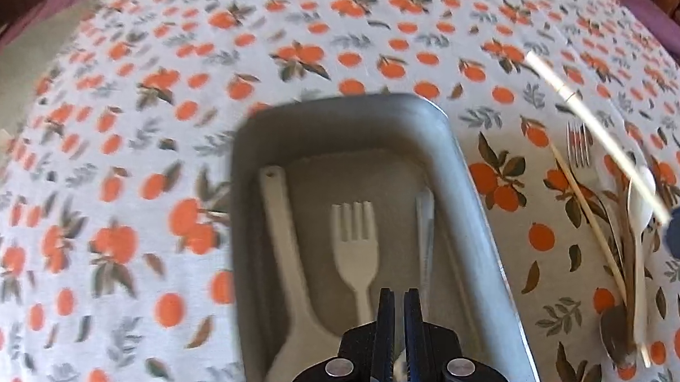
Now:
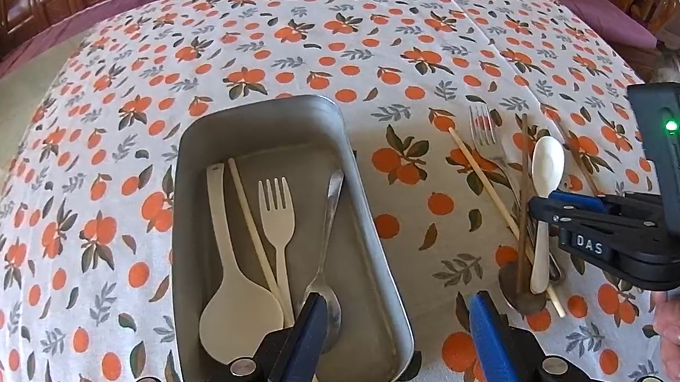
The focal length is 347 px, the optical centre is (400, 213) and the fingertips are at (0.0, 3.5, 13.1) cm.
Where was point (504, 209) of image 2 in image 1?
[606, 246]
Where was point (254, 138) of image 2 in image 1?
[324, 138]
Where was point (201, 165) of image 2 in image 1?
[252, 167]
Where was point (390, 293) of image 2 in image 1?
[509, 340]
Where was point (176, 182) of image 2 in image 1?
[226, 188]
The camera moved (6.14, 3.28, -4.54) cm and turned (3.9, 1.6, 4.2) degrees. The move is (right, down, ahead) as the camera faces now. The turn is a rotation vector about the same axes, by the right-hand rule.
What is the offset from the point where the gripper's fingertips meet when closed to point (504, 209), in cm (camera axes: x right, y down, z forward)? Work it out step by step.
Same point in image 1: (606, 246)
Lens distortion: too large to triangulate
Depth by eye ≈ 27.5 cm
Right of the camera ≈ 8.5 cm
Down from the camera ≈ -0.3 cm
From the fingertips = (right, down, depth) - fingertips = (8.5, -0.3, 27.5) - (0.0, 3.5, 13.1) = (8.5, -3.8, 14.4) cm
Between the fingers? no
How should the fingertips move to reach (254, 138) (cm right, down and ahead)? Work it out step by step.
Same point in image 1: (324, 138)
Lens distortion: too large to triangulate
Depth by eye ≈ 25.9 cm
Right of the camera ≈ -11.8 cm
Down from the camera ≈ -6.1 cm
From the fingertips = (right, down, depth) - fingertips = (-11.8, -6.1, 25.9) - (0.0, 3.5, 13.1) = (-11.8, -9.6, 12.8) cm
Between the fingers? no
